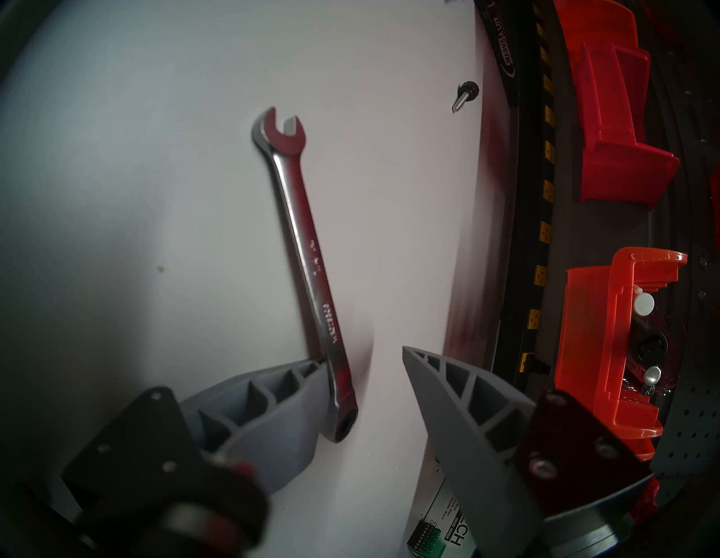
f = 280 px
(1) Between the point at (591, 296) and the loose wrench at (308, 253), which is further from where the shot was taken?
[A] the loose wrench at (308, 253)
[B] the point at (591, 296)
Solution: [B]
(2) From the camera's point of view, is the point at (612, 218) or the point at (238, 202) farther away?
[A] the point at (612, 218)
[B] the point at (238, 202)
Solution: [A]
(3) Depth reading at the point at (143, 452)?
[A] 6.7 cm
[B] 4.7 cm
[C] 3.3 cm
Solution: [B]
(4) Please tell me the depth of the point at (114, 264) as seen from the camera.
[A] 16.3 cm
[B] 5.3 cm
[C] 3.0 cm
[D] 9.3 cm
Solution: [B]
